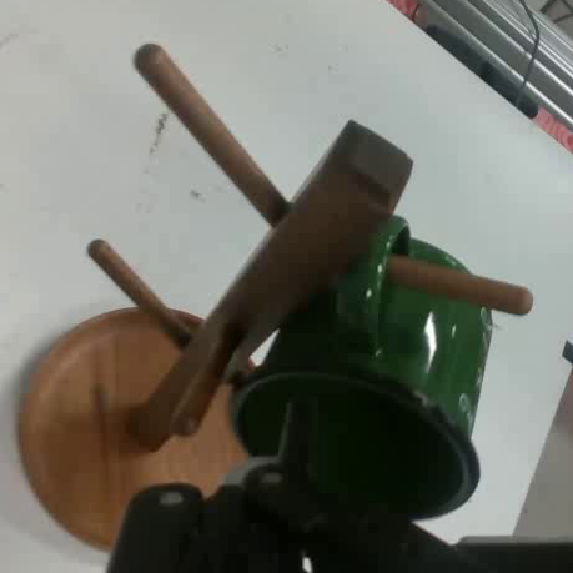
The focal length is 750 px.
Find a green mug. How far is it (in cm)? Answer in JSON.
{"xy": [386, 355], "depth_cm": 24.2}
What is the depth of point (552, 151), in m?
0.745
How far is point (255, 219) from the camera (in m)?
0.559
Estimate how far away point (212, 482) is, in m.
0.461
